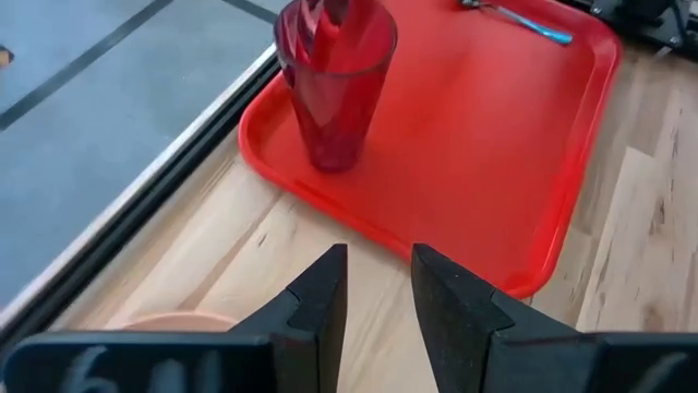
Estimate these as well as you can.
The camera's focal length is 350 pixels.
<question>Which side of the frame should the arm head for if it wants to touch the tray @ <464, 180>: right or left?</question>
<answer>Right.</answer>
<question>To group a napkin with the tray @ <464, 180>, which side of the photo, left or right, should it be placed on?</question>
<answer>Right.</answer>
